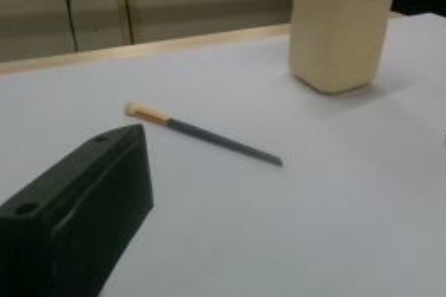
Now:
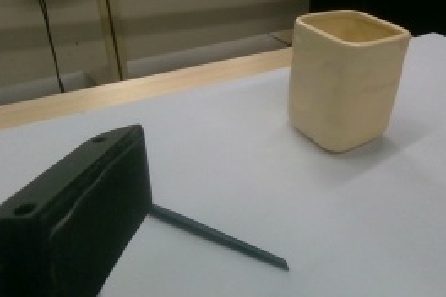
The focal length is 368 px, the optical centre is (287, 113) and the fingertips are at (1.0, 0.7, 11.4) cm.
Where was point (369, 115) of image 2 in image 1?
[358, 60]
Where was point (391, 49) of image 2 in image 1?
out of view
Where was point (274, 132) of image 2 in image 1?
[276, 78]
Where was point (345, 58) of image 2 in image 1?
[337, 4]
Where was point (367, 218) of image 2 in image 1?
[352, 138]
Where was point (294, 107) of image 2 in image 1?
[294, 55]
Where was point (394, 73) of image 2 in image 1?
[380, 20]
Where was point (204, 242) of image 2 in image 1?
[210, 145]
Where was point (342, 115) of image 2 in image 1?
[333, 57]
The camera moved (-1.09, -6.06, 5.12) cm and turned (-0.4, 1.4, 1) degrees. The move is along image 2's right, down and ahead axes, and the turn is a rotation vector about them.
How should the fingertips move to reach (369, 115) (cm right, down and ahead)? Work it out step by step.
Same point in image 1: (358, 60)
Lens distortion: small
With the camera's turn undone = (358, 60) rotated by (0.4, -1.4, -1) degrees = (348, 56)
Parallax in y = 56 - 115 = -59 px
Pixels from centre = 56 - 113 = -57 px
Depth = (focal length × move down - pixels from centre × move ahead) / parallax = (368 × (-6.06) - (-57) × 5.12) / (-59) = (-2230.08 - (-291.84)) / (-59) = -1938.24 / (-59) = 32.9 cm
Right of the camera = (x - centre x) × depth / focal length = (369 - 287) × 32.9 / 368 = 7.3 cm
Down from the camera = (y - centre y) × depth / focal length = (115 - 113) × 32.9 / 368 = 0.2 cm
From the fingertips = (right, down, depth) - fingertips = (7.3, 0.2, 32.9) - (1.0, 0.7, 11.4) = (6.3, -0.5, 21.5) cm
Between the fingers? no
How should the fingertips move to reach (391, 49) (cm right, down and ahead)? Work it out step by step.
Same point in image 1: out of view, so can't triangulate
Estimated depth ≈ 30.3 cm
Right of the camera = (x - centre x) × depth / focal length = (391 - 287) × 30.3 / 368 = 8.6 cm
Down from the camera = (y - centre y) × depth / focal length = (49 - 113) × 30.3 / 368 = -5.3 cm
From the fingertips = (right, down, depth) - fingertips = (8.6, -5.3, 30.3) - (1.0, 0.7, 11.4) = (7.6, -6.0, 18.9) cm
Between the fingers? no
